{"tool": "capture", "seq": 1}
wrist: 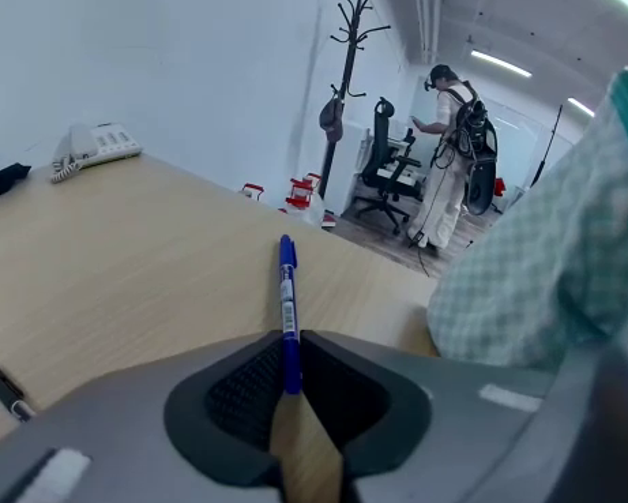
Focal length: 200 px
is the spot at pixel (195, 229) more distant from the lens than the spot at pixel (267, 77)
No.
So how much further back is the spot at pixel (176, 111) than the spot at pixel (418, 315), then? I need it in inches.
13.8 in.
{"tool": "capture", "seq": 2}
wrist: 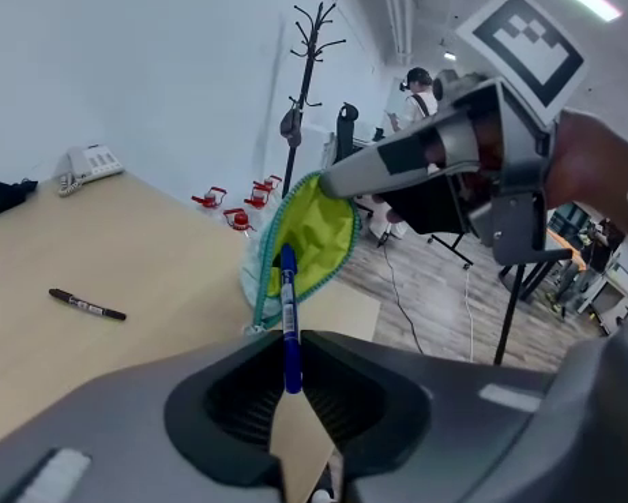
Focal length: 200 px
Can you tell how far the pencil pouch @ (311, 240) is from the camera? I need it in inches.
6.5 in.
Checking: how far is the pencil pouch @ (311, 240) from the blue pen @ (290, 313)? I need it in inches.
2.6 in.
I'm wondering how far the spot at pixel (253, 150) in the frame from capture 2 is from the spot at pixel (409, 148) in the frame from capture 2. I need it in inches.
56.7 in.
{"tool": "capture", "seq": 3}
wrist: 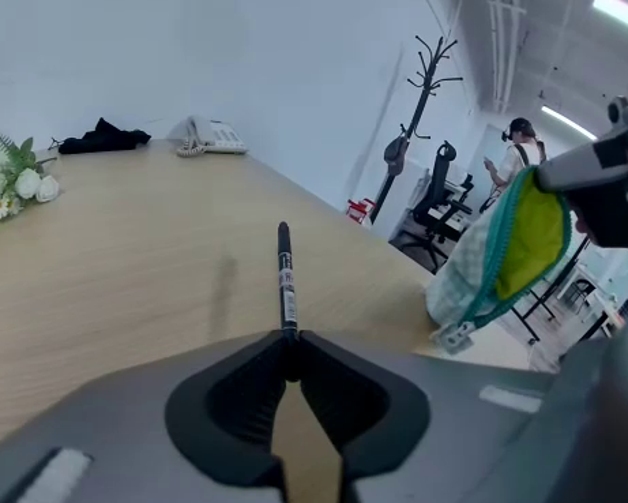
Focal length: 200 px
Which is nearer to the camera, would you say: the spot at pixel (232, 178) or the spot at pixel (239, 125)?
The spot at pixel (232, 178).
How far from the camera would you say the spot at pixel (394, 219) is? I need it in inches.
74.9 in.
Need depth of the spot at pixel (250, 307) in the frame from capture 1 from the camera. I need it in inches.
5.5 in.
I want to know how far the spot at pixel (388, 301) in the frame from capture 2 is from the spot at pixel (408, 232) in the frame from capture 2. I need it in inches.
51.7 in.
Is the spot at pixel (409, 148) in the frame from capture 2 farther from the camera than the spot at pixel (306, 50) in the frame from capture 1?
No.
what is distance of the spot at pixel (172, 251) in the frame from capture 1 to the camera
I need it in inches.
6.3 in.
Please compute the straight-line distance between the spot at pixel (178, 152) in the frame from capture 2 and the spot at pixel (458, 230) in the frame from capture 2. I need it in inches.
42.7 in.
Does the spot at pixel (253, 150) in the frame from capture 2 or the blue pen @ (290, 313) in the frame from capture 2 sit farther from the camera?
The spot at pixel (253, 150) in the frame from capture 2.
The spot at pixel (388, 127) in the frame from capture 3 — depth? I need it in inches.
53.8 in.
